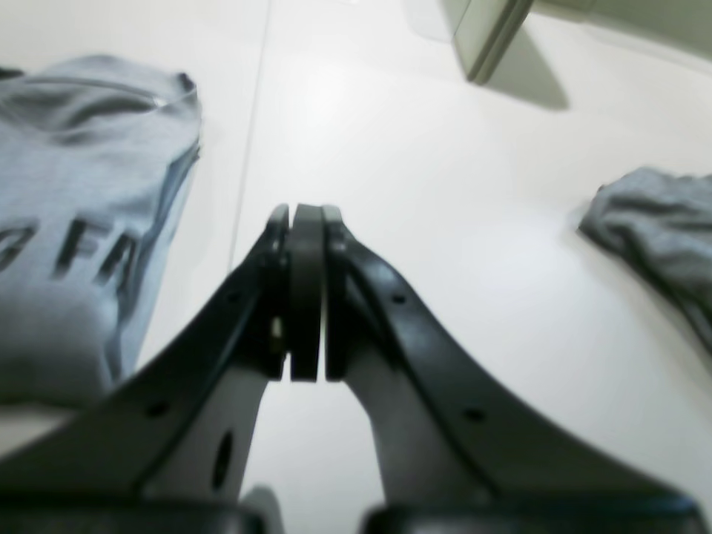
the surface at column 197, row 225 vs the surface at column 477, row 306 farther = The surface at column 477, row 306
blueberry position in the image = Not visible
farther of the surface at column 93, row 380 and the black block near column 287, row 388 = Not in the image
camera depth of the cloth near column 690, row 245 = 29.6 cm
